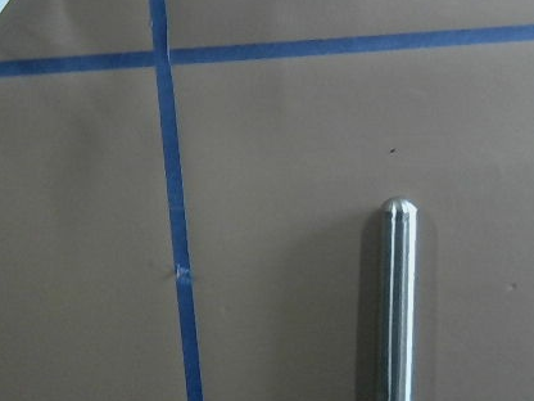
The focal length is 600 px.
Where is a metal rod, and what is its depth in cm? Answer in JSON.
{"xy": [394, 368], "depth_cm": 37.2}
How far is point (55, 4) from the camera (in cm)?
35.7
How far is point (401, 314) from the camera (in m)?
0.372
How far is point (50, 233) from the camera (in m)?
0.365
